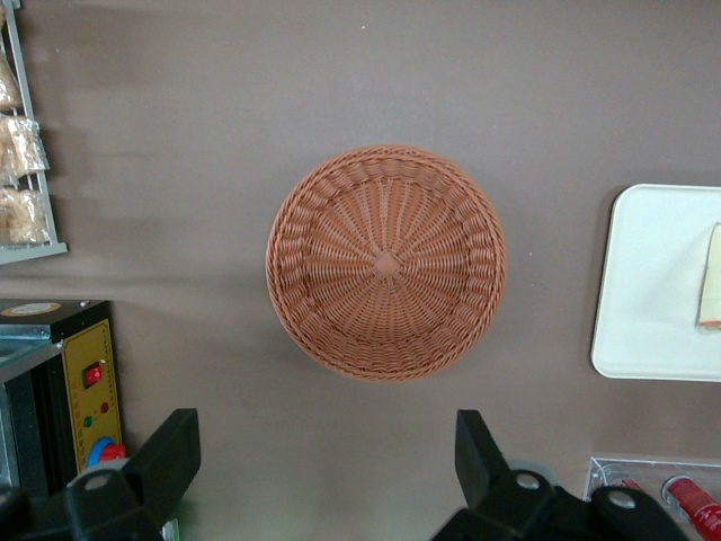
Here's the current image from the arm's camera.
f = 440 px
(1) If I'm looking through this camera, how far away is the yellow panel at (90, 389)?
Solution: 0.55 meters
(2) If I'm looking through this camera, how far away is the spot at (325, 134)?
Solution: 0.55 meters
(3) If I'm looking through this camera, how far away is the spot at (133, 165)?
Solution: 0.56 meters
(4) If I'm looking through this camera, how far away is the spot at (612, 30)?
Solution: 0.53 meters
